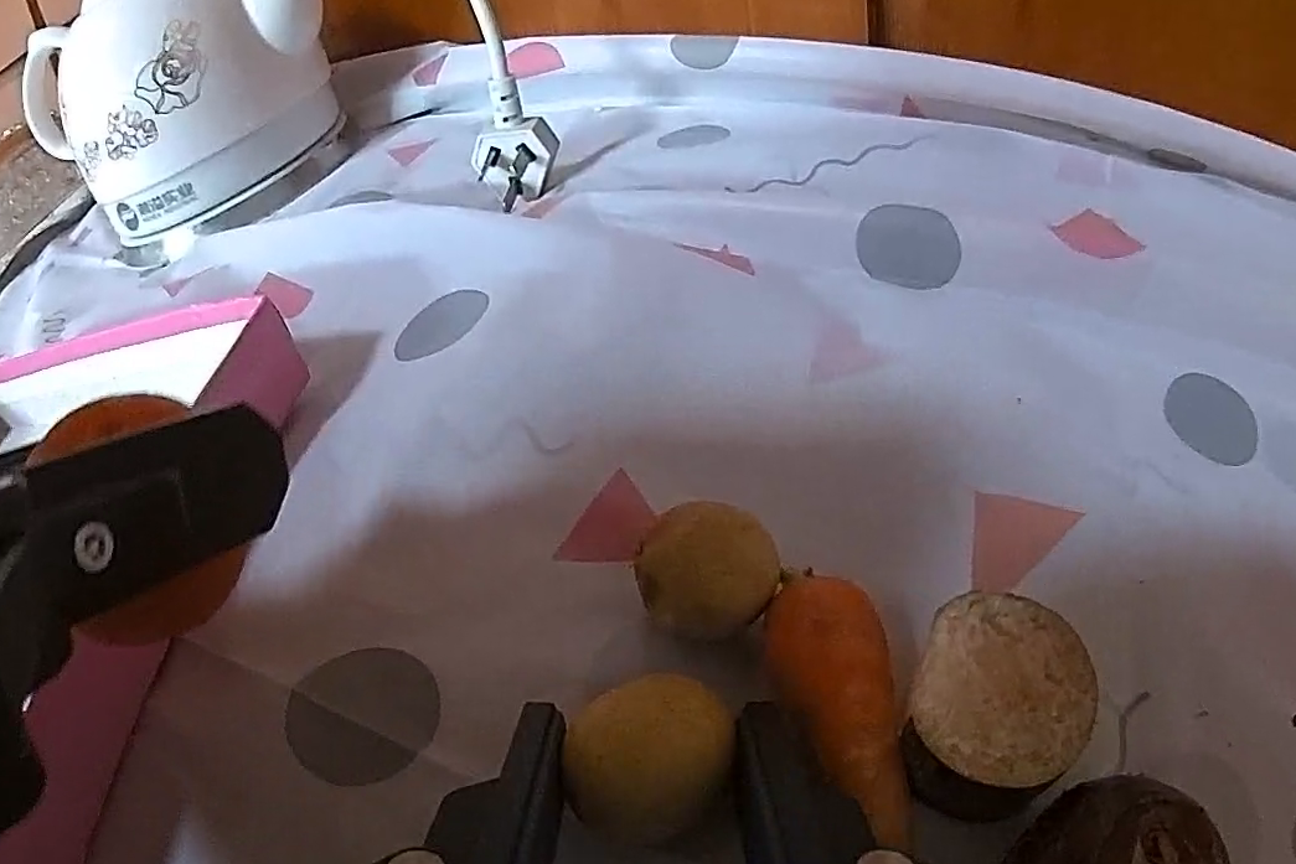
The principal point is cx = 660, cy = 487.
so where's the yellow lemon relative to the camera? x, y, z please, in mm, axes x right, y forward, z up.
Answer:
(1, 104, -33)
